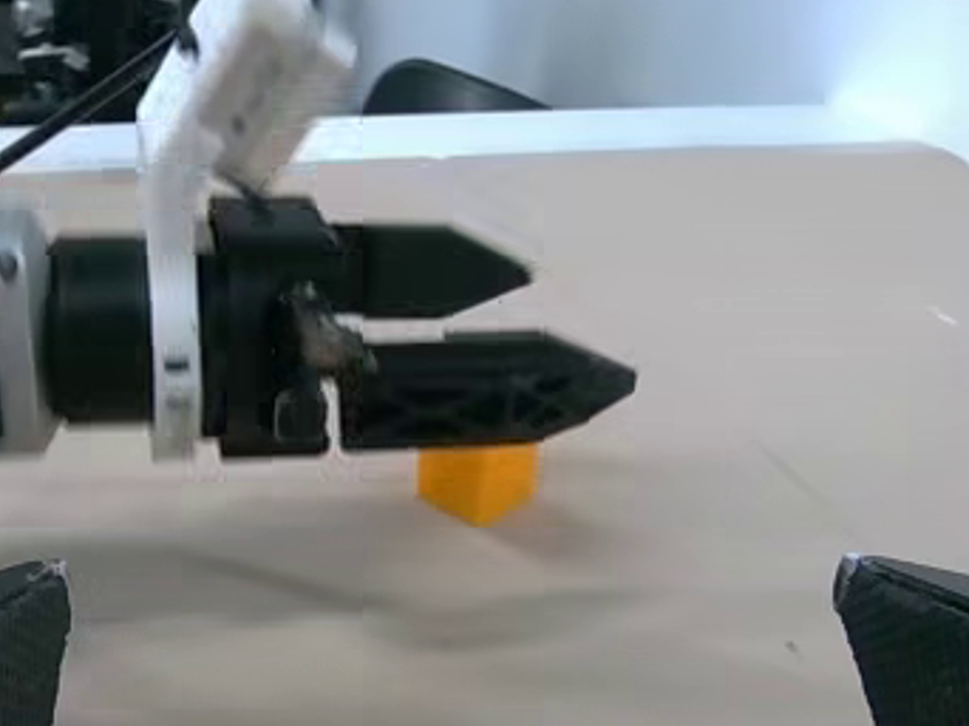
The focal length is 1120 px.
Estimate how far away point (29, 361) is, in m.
0.262
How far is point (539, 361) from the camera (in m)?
0.292
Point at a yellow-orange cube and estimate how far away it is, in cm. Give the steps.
Location: (471, 483)
Edge pixels: (420, 486), (534, 486)
Apparent size = 534 - 420 = 114 px
Actual size ~ 3.9 cm
Distance from the camera = focal length * actual size / apparent size = 1120 * 3.9 / 114 = 38.3 cm
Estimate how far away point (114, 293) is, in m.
0.269
